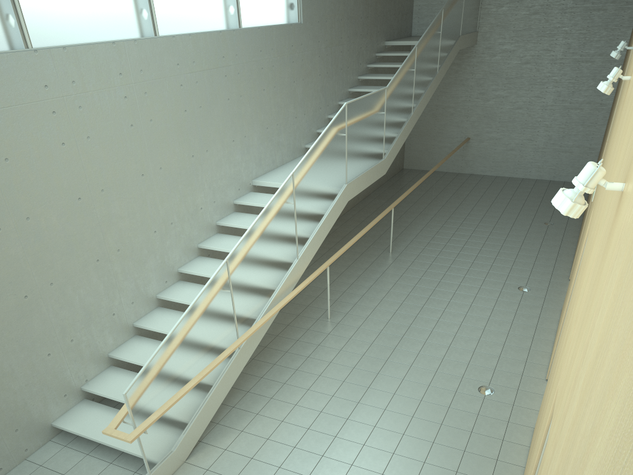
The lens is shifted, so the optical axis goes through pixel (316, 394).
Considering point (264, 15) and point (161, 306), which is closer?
point (161, 306)

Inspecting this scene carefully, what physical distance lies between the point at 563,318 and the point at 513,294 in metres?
2.44

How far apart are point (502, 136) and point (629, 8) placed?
127 inches

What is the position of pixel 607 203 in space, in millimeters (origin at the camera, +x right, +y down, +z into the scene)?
(1434, -939, 2583)

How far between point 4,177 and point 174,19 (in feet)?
9.57

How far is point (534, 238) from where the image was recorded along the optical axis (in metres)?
9.92

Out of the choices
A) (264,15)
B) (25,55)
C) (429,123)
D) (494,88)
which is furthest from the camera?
(429,123)

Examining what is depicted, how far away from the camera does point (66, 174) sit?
512 centimetres

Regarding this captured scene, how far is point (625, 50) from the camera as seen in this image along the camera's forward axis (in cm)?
1103

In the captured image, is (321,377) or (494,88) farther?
(494,88)

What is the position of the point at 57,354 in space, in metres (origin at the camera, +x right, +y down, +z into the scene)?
(-2.72, -0.43, 5.52)

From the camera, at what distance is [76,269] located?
18.0 ft

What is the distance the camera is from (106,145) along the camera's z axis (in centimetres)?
546

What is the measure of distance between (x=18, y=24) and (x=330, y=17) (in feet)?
20.5

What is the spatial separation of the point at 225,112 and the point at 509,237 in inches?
227

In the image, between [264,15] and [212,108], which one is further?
[264,15]

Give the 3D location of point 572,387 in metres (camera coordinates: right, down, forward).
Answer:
(0.86, -0.02, 1.77)

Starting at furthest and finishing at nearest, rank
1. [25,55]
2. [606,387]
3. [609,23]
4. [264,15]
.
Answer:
1. [609,23]
2. [264,15]
3. [25,55]
4. [606,387]

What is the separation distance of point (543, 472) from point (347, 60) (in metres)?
10.2

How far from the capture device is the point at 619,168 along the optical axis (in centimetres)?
242

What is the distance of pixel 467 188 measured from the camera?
12626 millimetres

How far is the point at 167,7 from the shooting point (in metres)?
5.80

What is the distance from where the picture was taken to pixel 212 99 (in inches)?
266
